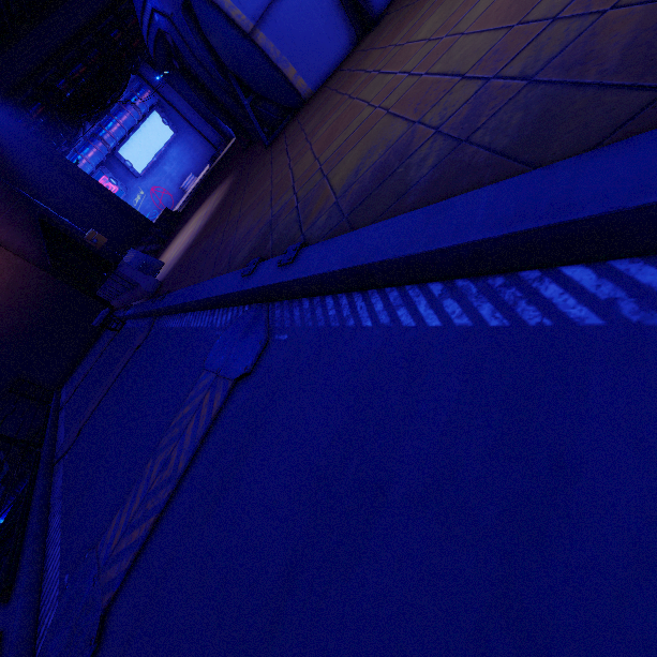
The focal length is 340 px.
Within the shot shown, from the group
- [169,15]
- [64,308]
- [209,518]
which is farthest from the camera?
[64,308]

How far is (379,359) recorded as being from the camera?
5.69 feet

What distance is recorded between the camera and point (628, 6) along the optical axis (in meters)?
1.73

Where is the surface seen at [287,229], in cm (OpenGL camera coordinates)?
(-44, 106, -369)

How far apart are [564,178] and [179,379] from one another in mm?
3749

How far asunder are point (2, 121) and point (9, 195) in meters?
3.49

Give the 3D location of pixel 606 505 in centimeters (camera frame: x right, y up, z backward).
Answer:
(70, -45, -87)

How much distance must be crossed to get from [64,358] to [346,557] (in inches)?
672

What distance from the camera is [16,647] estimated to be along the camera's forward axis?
263 cm

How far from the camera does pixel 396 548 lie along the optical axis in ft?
3.82

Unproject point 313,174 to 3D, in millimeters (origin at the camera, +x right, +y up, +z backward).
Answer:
(-187, 1892, -4221)

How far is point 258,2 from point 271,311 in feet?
24.8

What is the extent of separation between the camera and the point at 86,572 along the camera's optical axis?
267 cm

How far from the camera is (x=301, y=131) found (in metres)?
6.59

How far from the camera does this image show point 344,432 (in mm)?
1627

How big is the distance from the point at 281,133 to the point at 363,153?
632 cm

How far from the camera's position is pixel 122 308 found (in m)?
13.2

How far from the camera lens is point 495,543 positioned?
0.98m

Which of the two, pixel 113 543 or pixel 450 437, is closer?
pixel 450 437

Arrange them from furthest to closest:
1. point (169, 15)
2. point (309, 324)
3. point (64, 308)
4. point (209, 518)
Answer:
point (64, 308) > point (169, 15) > point (309, 324) > point (209, 518)

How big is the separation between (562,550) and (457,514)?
286mm

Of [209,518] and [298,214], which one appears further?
[298,214]

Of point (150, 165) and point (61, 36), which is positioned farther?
point (150, 165)
